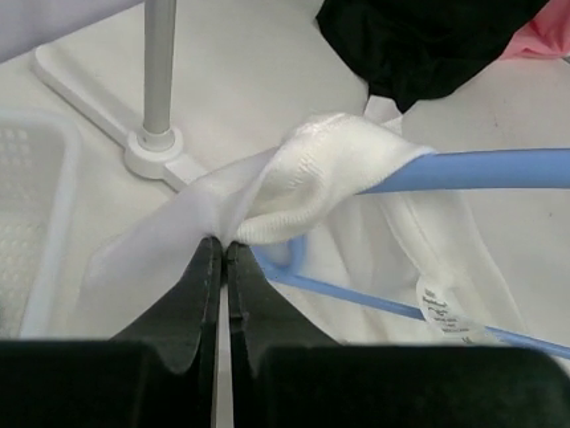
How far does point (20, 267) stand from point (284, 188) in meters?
0.364

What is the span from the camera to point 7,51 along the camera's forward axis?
0.544 m

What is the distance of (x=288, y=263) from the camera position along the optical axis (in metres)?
0.192

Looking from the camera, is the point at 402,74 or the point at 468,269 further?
the point at 402,74

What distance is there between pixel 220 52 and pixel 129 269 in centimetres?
48.0

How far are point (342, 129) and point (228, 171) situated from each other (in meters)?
0.034

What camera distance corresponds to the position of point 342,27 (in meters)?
0.651

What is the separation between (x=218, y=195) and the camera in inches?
5.64

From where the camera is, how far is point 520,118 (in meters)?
0.624

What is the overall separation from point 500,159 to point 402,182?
25 mm

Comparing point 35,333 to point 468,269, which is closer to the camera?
point 468,269

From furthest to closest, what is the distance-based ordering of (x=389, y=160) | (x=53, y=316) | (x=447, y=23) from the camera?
(x=447, y=23), (x=53, y=316), (x=389, y=160)

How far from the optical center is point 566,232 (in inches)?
21.39

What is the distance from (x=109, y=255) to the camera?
182 mm

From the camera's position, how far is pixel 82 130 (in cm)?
51.2

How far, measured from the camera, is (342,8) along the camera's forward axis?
66.4 centimetres

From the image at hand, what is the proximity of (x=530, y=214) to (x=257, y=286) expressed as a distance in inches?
20.11

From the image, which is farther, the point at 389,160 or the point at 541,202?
the point at 541,202

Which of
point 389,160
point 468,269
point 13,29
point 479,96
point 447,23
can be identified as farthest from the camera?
point 479,96

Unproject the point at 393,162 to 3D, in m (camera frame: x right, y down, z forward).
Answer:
(0.028, -0.014, 0.140)

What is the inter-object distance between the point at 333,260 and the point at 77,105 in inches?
16.32

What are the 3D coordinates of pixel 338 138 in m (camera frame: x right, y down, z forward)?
(0.014, -0.020, 0.137)

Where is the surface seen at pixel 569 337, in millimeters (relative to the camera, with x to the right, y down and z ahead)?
(247, 107, 480)
